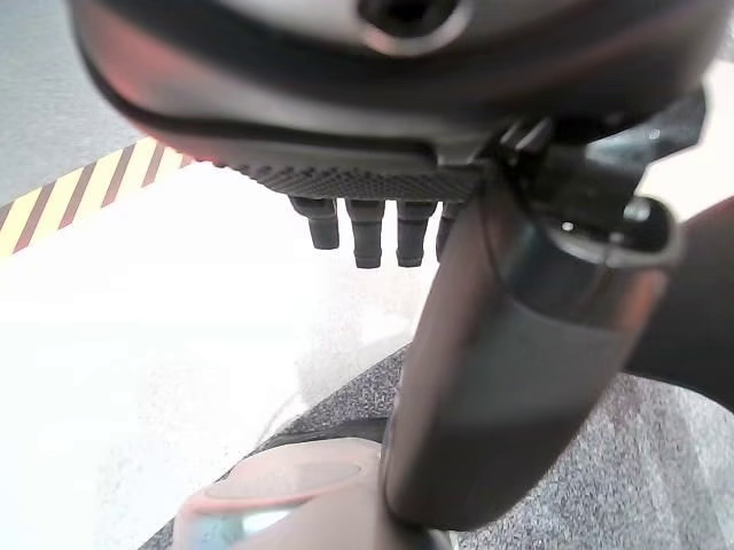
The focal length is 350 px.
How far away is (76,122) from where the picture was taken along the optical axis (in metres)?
0.524

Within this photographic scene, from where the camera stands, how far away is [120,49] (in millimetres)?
49

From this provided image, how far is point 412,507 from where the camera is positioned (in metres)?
0.091

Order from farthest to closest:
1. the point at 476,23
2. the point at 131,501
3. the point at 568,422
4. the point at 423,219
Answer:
1. the point at 131,501
2. the point at 423,219
3. the point at 568,422
4. the point at 476,23

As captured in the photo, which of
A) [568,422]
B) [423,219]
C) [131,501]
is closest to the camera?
[568,422]

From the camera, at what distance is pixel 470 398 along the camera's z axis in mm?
66

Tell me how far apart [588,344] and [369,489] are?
9.7 cm

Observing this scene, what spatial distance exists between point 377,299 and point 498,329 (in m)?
0.464

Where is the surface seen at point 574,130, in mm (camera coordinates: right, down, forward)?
(28, -23, 51)

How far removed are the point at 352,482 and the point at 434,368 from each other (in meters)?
0.087

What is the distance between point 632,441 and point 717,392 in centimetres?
52.5

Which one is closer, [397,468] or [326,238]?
[397,468]

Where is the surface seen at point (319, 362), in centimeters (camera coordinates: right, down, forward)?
(-8.9, 10.1, 47.5)

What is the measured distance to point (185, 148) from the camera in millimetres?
66

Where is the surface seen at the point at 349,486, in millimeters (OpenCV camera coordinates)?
(-13, 72, 127)

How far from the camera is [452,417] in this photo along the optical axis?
0.228 ft

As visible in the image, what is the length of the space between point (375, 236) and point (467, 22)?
0.144 metres

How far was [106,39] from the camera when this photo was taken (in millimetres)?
48

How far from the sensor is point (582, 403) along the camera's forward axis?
0.062m

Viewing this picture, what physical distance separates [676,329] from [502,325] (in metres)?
0.076

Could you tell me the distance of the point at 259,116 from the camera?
0.179 ft

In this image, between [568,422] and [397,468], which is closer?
[568,422]
